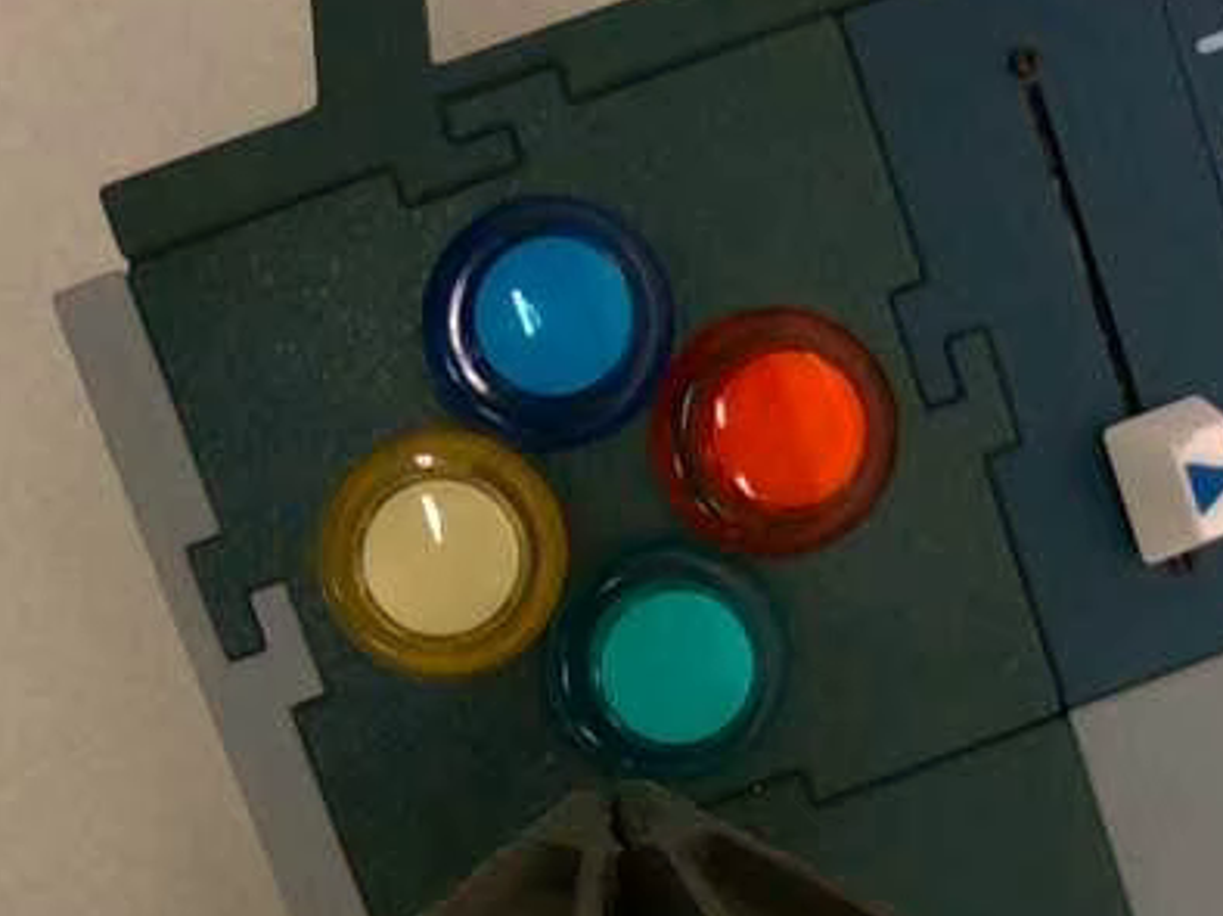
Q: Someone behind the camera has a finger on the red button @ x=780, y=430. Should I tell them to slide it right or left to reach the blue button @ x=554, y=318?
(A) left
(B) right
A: (A) left
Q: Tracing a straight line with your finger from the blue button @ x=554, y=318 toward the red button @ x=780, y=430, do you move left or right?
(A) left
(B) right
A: (B) right
